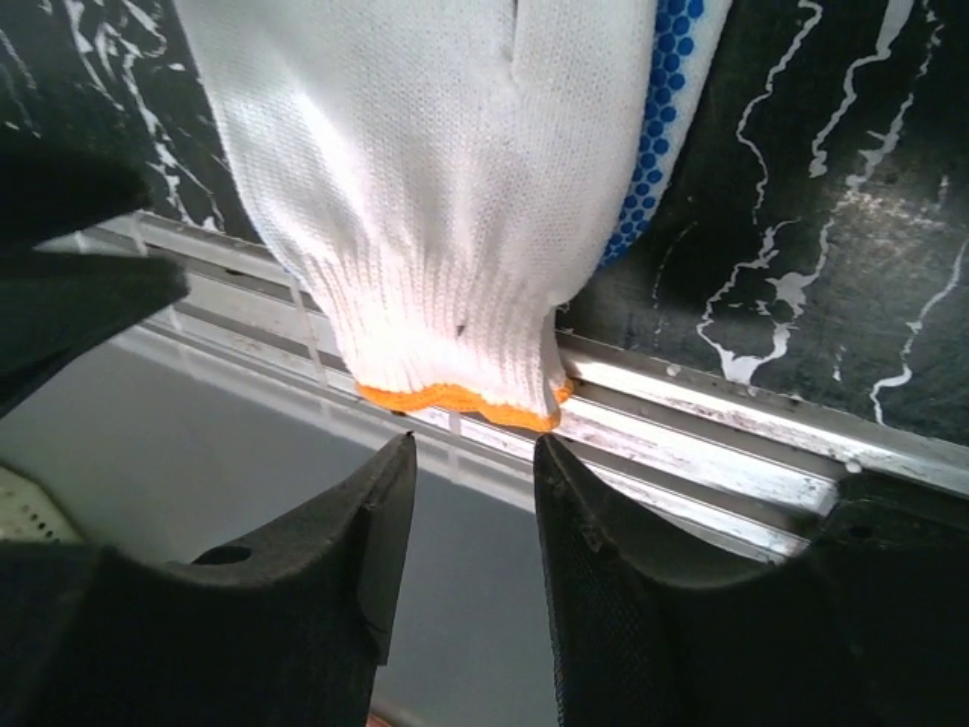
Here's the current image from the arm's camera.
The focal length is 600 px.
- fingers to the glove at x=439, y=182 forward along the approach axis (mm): 56
